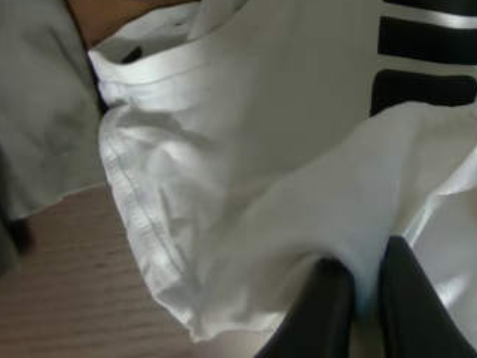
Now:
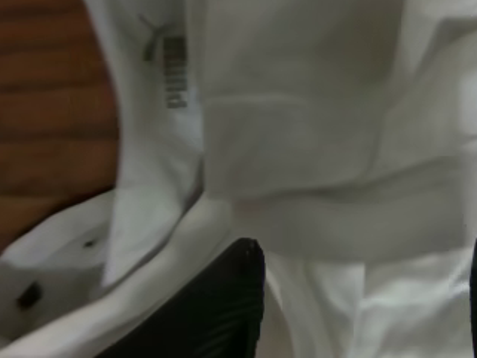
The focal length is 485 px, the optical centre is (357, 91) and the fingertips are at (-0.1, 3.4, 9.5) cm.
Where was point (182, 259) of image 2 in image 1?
[233, 28]
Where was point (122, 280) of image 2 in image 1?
[197, 37]
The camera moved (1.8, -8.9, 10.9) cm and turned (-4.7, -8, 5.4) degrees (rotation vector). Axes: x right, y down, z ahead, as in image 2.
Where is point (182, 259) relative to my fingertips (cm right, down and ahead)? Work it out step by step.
In image 1: (233, 28)
Lens distortion: small
Corrected for the turn = (233, 28) rotated by (4.7, 8, -5.4) degrees = (295, -2)
Disparity in y = -2 - 259 = -261 px
Pixels from centre = -2 - 91 = -93 px
Depth = (focal length · move down - pixels from centre · move ahead) / disparity = (485 · (-8.9) - (-93) · 10.9) / (-261) = (-4316.5 - (-1013.7)) / (-261) = -3302.8 / (-261) = 12.7 cm
Right of the camera = (x - centre x) · depth / focal length = (182 - 357) · 12.7 / 485 = -4.6 cm
Down from the camera = (y - centre y) · depth / focal length = (259 - 91) · 12.7 / 485 = 4.4 cm
Offset = (right, down, depth) - fingertips = (-4.6, 4.4, 12.7) - (-0.1, 3.4, 9.5) = (-4.5, 1.0, 3.2) cm
Between the fingers? no
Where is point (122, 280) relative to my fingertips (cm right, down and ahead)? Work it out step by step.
In image 1: (197, 37)
Lens distortion: small
Corrected for the turn = (197, 37) rotated by (4.7, 8, -5.4) degrees = (262, 11)
Disparity in y = 11 - 280 = -269 px
Pixels from centre = 11 - 91 = -80 px
Depth = (focal length · move down - pixels from centre · move ahead) / disparity = (485 · (-8.9) - (-80) · 10.9) / (-269) = (-4316.5 - (-872)) / (-269) = -3444.5 / (-269) = 12.8 cm
Right of the camera = (x - centre x) · depth / focal length = (122 - 357) · 12.8 / 485 = -6.2 cm
Down from the camera = (y - centre y) · depth / focal length = (280 - 91) · 12.8 / 485 = 5.0 cm
Offset = (right, down, depth) - fingertips = (-6.2, 5.0, 12.8) - (-0.1, 3.4, 9.5) = (-6.1, 1.6, 3.3) cm
Between the fingers? no
